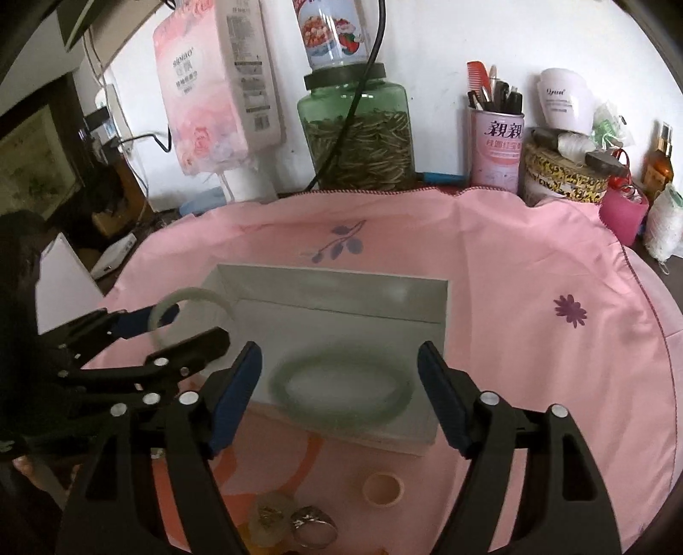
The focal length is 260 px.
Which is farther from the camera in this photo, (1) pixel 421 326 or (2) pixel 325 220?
(2) pixel 325 220

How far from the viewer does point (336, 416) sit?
14.5 cm

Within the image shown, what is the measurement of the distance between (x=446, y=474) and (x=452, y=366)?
7.0 cm

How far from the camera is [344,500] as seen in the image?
106 mm

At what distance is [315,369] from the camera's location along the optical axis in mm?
171

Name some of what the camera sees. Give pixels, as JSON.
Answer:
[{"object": "darker green bangle", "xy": [341, 389]}, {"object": "pale bangle", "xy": [192, 299]}, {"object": "pale pendant", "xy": [268, 521]}, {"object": "small beige ring", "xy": [384, 488]}, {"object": "silver ring", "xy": [313, 530]}, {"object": "white box", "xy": [442, 308]}]

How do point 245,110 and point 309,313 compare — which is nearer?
point 309,313

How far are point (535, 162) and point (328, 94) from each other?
0.719 feet

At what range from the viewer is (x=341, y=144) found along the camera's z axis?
0.771 ft

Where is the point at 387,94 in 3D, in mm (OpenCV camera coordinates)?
(45, -173, 199)

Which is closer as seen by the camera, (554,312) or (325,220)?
(554,312)

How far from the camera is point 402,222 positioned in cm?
26.3

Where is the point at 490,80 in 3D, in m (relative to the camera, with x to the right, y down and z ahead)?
(0.167, -0.220, 0.191)

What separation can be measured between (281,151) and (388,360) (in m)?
0.336

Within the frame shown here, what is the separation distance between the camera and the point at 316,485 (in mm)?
115

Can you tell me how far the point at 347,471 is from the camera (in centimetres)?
11.9

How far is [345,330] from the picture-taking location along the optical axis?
0.190 m

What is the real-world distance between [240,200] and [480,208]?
297mm
